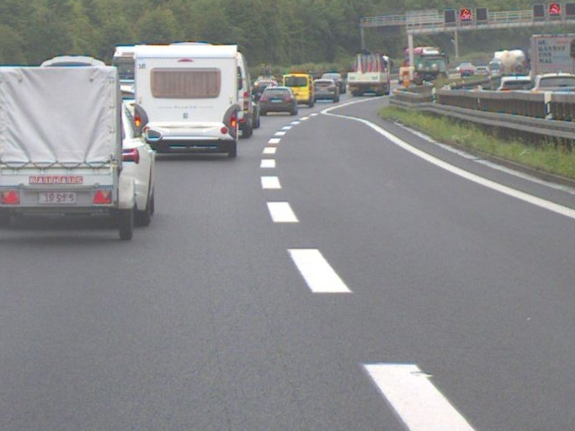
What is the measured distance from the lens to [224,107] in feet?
207

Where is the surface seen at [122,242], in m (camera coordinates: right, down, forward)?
(-1.64, 0.27, 28.62)

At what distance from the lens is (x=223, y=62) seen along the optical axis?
63058 millimetres

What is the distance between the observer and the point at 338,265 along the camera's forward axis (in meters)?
25.3

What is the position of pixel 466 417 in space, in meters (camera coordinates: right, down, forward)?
(0.85, 0.95, 13.76)

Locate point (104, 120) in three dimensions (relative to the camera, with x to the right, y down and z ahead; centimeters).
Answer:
(-182, -93, 2864)

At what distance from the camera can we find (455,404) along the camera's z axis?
14.3 metres

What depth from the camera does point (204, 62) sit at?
6304cm

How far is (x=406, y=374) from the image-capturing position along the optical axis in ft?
51.9

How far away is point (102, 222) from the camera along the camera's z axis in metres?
28.6

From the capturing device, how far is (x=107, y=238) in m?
29.2

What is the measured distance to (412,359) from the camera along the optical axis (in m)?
16.8
